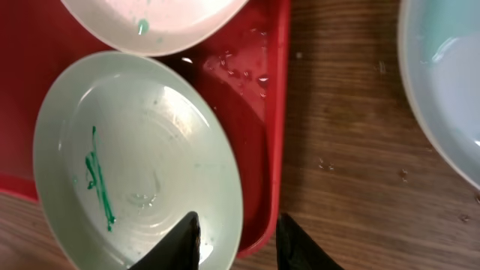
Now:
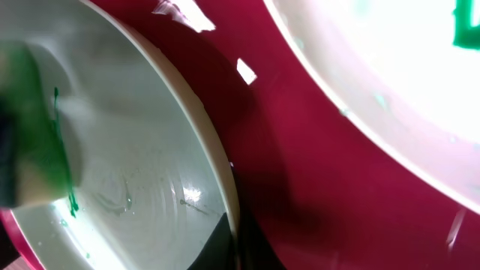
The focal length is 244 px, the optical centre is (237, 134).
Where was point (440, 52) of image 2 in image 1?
out of view
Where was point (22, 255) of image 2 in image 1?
out of view
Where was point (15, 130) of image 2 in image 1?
out of view
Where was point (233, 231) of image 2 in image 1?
on the gripper
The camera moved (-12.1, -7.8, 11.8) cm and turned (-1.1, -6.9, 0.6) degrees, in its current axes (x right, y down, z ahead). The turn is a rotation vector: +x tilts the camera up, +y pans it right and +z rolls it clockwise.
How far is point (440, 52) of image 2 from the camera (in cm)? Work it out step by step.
Same point in image 1: out of view, so can't triangulate
Estimated depth ~ 5.8 cm
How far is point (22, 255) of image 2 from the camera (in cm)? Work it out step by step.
Same point in image 1: out of view, so can't triangulate
Estimated depth ~ 20.4 cm
